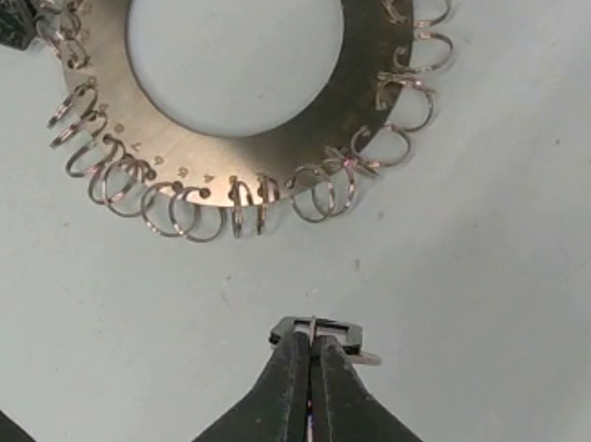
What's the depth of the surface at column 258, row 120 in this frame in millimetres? 279 mm
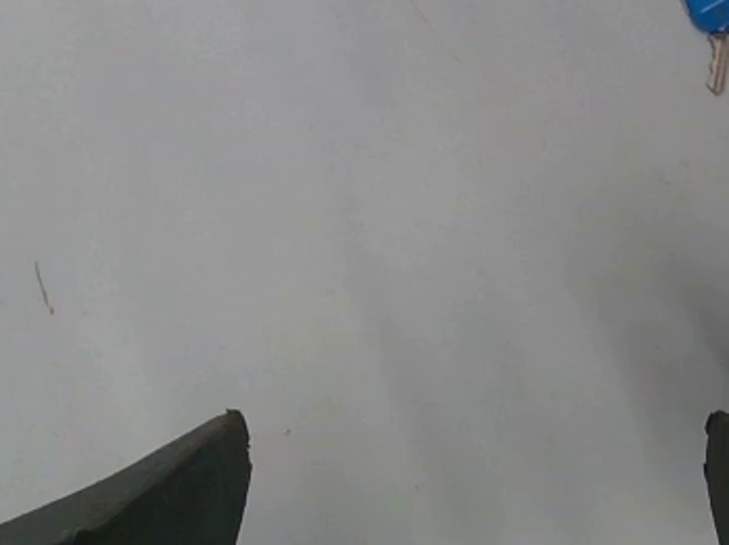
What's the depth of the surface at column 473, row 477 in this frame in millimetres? 306 mm
